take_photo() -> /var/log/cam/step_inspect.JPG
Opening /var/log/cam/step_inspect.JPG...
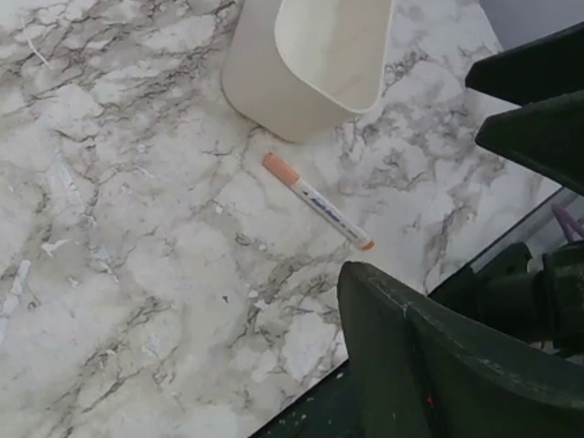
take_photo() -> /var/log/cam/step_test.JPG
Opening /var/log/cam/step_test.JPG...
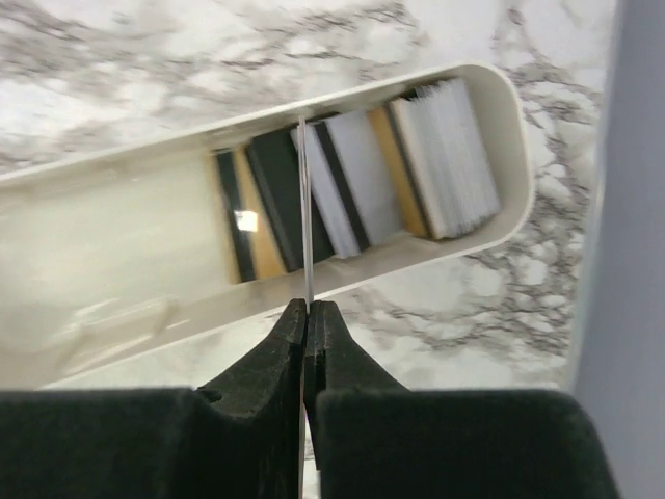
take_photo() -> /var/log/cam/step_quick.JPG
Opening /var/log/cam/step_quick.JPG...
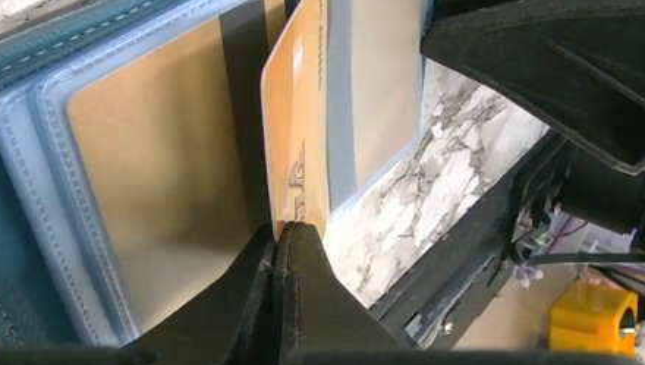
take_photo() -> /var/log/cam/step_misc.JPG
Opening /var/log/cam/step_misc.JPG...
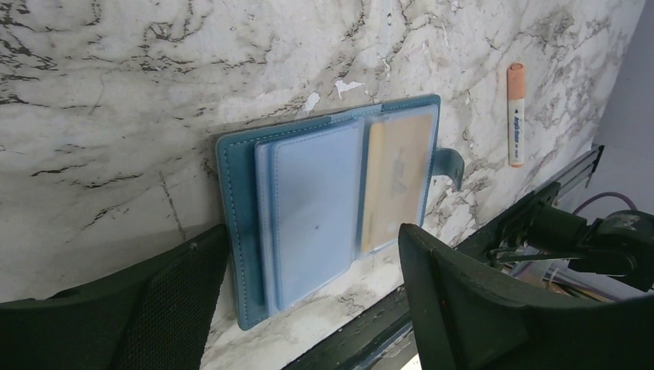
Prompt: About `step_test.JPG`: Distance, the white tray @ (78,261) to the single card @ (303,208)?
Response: 0.14 metres

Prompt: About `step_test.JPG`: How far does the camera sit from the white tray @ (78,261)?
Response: 0.28 metres

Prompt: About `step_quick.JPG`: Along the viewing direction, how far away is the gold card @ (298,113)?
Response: 0.15 metres

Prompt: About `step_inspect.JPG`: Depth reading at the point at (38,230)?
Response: 0.35 metres

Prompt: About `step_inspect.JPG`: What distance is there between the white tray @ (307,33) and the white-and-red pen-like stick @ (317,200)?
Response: 0.17 metres

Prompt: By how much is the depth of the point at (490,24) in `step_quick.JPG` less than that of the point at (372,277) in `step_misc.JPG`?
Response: 0.07 metres

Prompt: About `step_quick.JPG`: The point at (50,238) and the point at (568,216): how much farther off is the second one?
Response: 0.39 metres

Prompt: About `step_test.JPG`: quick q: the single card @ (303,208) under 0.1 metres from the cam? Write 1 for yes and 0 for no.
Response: 0

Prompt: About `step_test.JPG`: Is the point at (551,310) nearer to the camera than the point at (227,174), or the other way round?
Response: The point at (227,174)

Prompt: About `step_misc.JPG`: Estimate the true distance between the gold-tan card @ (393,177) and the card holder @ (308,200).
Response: 0.07 metres

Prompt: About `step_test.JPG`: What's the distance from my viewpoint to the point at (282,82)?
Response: 0.29 metres

